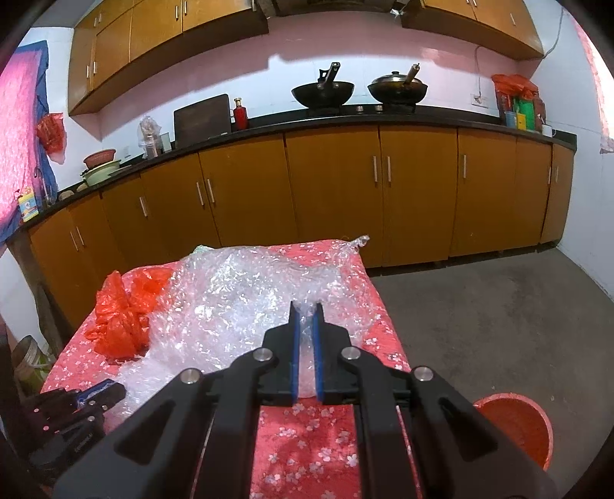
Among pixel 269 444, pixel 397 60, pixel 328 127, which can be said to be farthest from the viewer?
pixel 397 60

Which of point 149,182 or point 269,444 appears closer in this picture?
point 269,444

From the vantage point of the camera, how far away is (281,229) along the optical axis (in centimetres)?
104.3

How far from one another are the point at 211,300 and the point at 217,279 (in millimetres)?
15

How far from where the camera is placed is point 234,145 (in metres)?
0.871

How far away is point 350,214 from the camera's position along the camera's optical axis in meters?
1.000

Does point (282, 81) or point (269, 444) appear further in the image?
point (282, 81)

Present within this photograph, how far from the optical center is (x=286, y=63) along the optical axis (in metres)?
1.124

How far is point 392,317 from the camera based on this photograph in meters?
0.910

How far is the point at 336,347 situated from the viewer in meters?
0.083

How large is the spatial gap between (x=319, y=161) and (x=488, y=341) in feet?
3.289

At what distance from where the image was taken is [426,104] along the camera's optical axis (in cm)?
118.4

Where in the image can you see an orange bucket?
[516, 426]

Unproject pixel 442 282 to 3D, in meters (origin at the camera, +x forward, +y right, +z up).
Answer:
(1.035, 0.685, -0.158)

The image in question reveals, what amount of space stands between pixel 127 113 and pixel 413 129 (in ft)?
6.606

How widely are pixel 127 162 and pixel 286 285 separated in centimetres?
206.2

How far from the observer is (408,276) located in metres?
1.123

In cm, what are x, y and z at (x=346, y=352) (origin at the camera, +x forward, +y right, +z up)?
(7.7, 1.4, -3.6)
